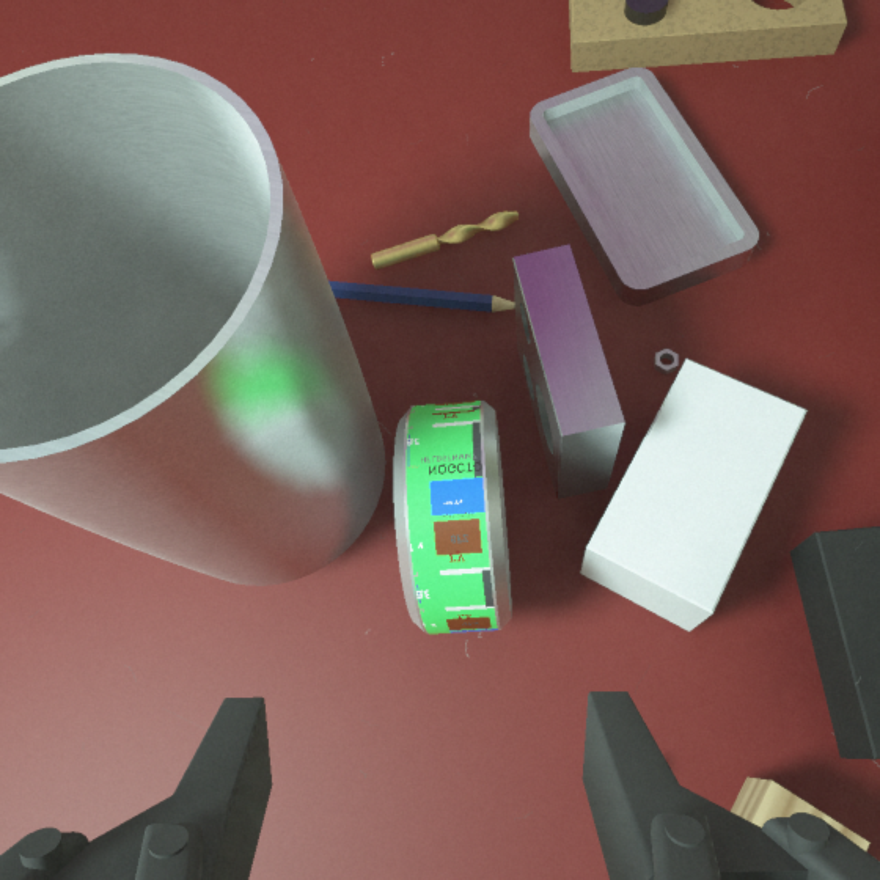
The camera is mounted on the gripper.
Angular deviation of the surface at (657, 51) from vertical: 0°
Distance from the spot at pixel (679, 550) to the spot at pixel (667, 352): 10.9 centimeters
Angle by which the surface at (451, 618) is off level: 72°
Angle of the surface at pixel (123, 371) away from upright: 3°
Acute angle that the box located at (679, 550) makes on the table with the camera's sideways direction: 59°
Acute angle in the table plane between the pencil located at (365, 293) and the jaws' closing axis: 11°
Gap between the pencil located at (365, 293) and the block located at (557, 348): 1.9 centimeters
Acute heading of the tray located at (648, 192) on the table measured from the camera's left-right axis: 70°
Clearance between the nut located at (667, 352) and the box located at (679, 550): 1.5 centimeters
